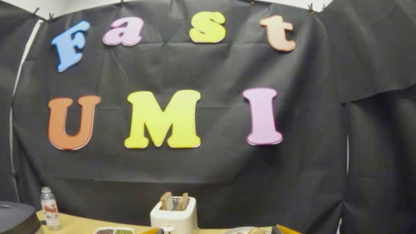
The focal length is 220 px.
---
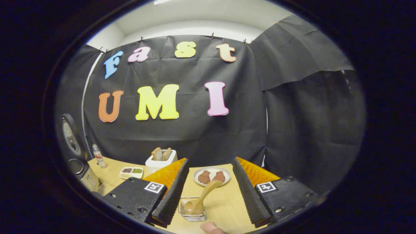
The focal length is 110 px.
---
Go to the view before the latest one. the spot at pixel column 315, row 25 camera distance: 1161 mm
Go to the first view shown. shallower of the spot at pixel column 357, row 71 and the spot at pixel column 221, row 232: The spot at pixel column 221, row 232
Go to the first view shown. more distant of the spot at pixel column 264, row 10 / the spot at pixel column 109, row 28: The spot at pixel column 264, row 10
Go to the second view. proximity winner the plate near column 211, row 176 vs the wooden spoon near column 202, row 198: The wooden spoon
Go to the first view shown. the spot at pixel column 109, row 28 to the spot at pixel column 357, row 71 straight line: 1351 mm
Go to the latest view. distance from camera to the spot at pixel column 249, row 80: 875 mm
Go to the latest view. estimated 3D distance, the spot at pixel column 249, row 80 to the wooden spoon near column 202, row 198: 1030 mm
